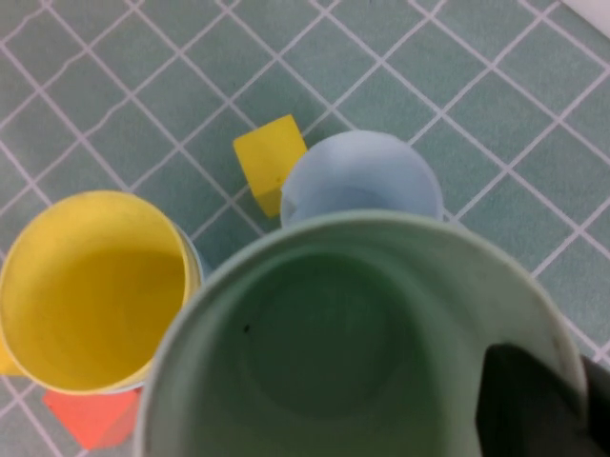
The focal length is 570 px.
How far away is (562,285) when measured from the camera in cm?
31.2

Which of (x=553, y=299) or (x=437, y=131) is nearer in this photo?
(x=553, y=299)

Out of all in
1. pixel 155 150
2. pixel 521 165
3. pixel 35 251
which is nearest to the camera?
pixel 35 251

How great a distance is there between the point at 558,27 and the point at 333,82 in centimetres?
14.0

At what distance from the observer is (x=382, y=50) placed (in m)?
0.362

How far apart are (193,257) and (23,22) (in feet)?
0.913

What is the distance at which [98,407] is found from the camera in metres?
0.280

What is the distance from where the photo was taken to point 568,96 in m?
0.340

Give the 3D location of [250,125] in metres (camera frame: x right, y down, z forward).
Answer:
(-0.030, -0.069, 0.358)

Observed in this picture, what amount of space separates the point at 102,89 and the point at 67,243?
0.169 meters

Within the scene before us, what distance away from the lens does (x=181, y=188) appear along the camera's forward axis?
353mm

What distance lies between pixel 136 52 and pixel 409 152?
0.245 meters

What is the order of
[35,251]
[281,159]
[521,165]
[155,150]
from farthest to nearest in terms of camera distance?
[155,150]
[521,165]
[281,159]
[35,251]

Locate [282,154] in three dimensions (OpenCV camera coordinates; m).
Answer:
(-0.008, -0.043, 0.303)

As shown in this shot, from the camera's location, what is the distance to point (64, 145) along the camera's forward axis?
37.2 centimetres

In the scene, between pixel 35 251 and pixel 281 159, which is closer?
pixel 35 251

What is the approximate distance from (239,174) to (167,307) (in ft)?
0.304

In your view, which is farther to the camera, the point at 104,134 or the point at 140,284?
the point at 104,134

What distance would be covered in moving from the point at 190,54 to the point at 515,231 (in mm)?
231

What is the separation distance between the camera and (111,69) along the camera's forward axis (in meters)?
0.383

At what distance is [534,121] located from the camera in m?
0.339

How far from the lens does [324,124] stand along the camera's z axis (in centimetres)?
35.3

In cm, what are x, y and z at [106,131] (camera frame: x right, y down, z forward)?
(-12.3, -6.7, 37.0)
